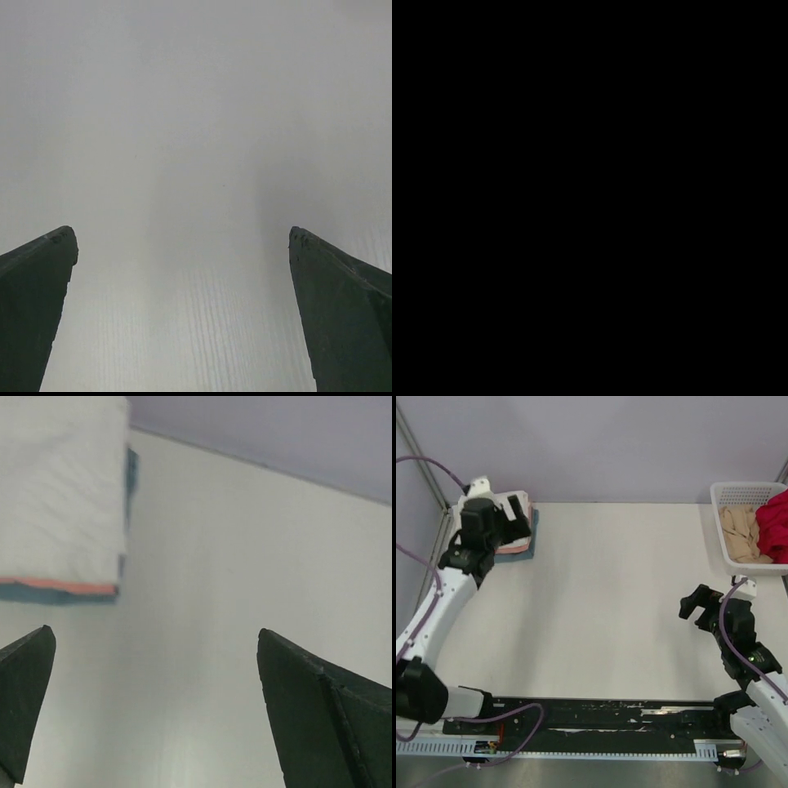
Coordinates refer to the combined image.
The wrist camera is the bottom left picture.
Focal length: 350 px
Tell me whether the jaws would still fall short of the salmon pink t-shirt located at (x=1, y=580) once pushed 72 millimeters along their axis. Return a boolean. True
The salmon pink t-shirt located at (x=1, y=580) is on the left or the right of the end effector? Left.
